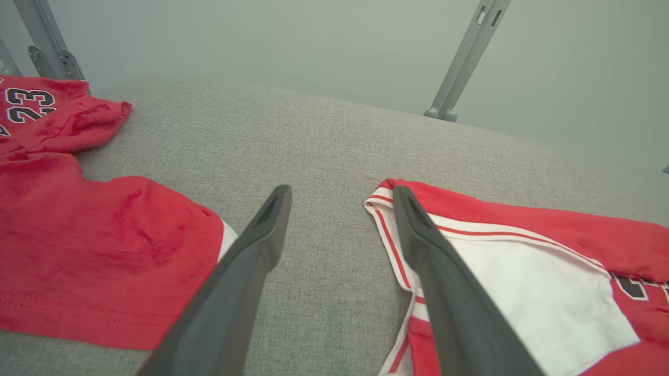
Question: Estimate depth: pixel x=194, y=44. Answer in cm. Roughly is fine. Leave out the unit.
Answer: 61

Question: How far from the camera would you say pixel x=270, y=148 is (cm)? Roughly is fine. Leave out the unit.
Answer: 26

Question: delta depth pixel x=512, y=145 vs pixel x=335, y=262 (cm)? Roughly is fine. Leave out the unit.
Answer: 20

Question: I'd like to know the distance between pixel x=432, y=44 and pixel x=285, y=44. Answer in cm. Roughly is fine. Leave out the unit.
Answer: 36

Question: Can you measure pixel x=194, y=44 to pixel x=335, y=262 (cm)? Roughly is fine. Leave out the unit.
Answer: 67

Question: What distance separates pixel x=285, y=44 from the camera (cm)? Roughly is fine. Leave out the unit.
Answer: 61

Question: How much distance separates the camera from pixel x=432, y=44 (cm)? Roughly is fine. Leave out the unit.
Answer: 61

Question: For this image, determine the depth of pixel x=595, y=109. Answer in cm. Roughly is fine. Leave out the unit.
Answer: 72

